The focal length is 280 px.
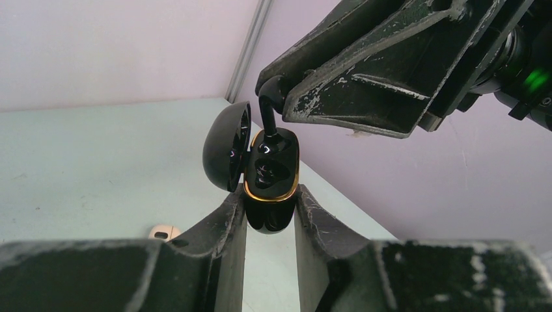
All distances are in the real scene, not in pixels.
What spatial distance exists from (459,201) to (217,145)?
27.76 inches

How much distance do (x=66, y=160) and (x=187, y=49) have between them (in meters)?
0.398

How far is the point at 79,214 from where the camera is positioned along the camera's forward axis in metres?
0.409

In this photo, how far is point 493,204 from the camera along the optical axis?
60.7 cm

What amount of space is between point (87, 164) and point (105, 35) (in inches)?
10.51

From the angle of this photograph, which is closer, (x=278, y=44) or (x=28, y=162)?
(x=28, y=162)

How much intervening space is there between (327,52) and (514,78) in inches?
6.56

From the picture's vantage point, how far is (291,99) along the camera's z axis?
11.5cm

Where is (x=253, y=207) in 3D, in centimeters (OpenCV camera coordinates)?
(-1.0, 2.1, 11.7)

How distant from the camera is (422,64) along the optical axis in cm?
14.0

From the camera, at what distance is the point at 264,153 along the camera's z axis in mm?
126

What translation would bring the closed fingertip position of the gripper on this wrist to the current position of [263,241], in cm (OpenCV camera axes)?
(-2.5, 13.8, 36.5)

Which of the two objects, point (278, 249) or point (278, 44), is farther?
point (278, 44)

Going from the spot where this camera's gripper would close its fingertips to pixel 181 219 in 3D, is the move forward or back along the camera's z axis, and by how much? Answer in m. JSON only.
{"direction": "forward", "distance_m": 0.329}

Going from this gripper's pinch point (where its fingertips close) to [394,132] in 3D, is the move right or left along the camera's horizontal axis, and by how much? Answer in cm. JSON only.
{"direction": "right", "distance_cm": 6.5}

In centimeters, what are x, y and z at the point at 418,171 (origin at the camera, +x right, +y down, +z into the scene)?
(34.3, 3.7, 68.2)

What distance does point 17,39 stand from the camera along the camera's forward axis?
465 millimetres

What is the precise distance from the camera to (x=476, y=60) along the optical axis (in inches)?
5.46

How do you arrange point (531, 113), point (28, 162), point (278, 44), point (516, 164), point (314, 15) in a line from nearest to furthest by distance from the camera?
point (531, 113), point (28, 162), point (516, 164), point (314, 15), point (278, 44)

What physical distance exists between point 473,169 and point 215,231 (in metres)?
0.696

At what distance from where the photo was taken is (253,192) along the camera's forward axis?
0.115 m

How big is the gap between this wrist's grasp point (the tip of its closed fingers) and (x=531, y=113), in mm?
202

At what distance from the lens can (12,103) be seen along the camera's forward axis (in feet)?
1.684

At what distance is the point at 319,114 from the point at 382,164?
65.1 cm

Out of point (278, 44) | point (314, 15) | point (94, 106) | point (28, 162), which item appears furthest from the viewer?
point (278, 44)

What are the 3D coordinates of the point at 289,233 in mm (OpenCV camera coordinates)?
(24, 152, 558)

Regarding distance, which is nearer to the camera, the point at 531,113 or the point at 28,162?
the point at 531,113
